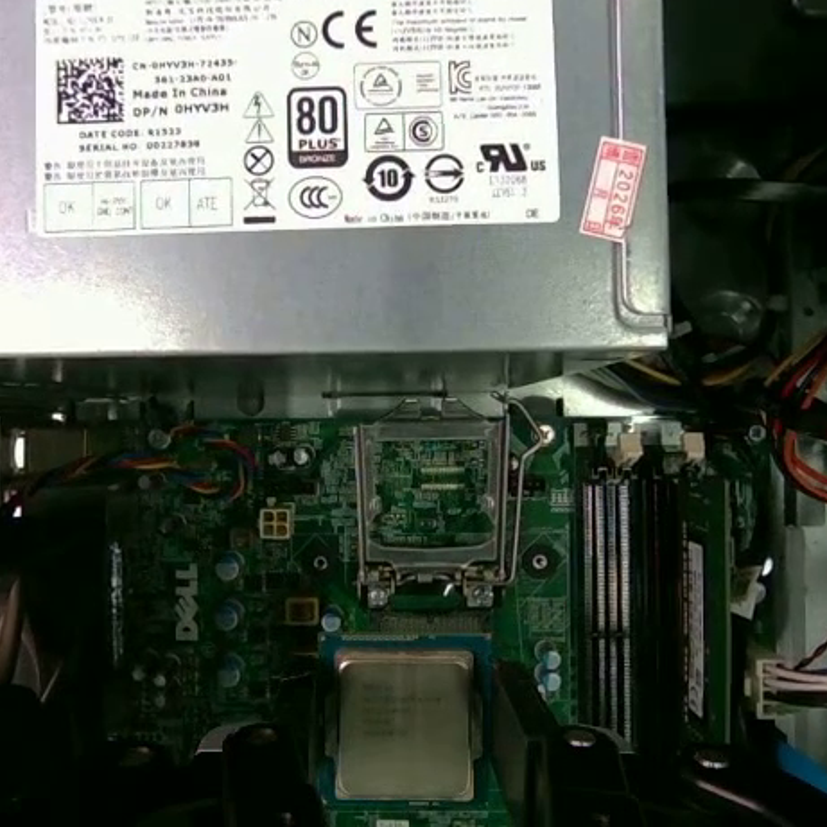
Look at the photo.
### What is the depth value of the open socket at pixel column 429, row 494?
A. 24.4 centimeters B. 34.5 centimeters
A

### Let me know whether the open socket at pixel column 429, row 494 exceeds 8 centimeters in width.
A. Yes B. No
B

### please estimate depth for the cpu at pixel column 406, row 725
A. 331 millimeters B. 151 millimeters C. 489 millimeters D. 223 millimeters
B

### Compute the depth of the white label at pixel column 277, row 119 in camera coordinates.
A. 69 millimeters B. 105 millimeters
B

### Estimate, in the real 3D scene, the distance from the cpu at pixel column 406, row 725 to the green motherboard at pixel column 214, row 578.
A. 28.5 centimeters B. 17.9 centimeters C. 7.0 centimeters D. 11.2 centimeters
D

